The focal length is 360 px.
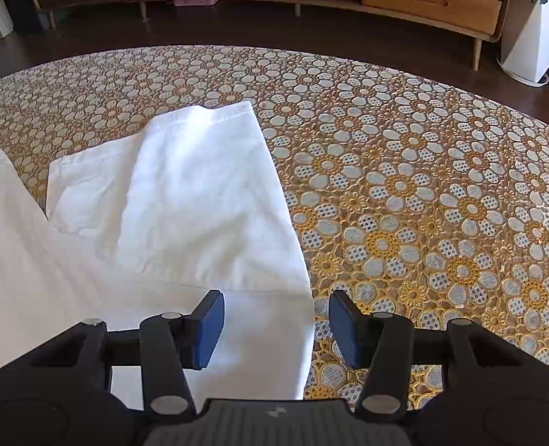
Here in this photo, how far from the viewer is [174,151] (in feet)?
0.771

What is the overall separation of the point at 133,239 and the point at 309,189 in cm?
10.7

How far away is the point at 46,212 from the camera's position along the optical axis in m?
0.218

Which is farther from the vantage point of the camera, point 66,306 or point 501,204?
point 501,204

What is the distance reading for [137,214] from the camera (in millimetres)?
204

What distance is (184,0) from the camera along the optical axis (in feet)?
4.995

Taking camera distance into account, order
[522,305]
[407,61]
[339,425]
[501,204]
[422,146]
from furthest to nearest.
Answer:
[407,61]
[422,146]
[501,204]
[522,305]
[339,425]

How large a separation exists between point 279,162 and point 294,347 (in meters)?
0.121

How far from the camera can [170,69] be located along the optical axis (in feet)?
1.030

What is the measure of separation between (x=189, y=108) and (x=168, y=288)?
14.4 cm

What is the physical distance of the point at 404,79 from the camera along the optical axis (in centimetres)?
27.7

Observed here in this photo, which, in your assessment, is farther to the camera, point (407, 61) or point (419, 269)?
point (407, 61)

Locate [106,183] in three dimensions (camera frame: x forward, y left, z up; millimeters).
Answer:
(227, 115, 26)

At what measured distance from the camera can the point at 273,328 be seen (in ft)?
0.523

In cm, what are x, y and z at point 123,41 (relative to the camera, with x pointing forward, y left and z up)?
(144.4, 72.0, 85.3)

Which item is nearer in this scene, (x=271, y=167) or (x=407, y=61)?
(x=271, y=167)

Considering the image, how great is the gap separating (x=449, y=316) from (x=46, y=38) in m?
2.444

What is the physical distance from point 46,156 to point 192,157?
14.2 cm

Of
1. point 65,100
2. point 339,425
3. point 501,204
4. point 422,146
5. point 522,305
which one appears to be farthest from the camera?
point 65,100

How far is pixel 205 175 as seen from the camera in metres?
0.221

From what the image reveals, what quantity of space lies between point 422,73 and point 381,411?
1290 millimetres

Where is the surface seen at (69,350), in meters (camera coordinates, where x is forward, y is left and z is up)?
(0.075, 0.050, -0.032)

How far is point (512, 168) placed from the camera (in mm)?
213
